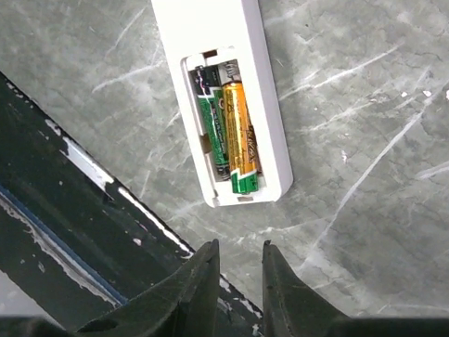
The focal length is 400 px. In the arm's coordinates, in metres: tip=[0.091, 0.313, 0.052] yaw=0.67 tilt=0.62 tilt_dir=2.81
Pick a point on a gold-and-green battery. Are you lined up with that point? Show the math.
Gold-and-green battery: pixel (240, 136)
Where the gripper would land if lowered straight down: (275, 211)
Error right in the image: about -0.007 m
Error up in the image: about 0.038 m
Image right, in the arm's axes = (cos(yaw), sin(yaw)) = (cos(0.67), sin(0.67)) = (0.784, 0.621)
Image up, in the arm's axes = (-sin(yaw), cos(yaw)) = (-0.621, 0.784)
Move = error right * image right + error up * image up = -0.007 * (0.784, 0.621) + 0.038 * (-0.621, 0.784) = (-0.029, 0.025) m
Target = tip + move = (0.091, 0.313) + (-0.029, 0.025) = (0.062, 0.338) m
Length of the move = sqrt((-0.029)^2 + 0.025^2) = 0.038 m
Lined up (within 0.02 m)? 0.038 >= 0.02, so no
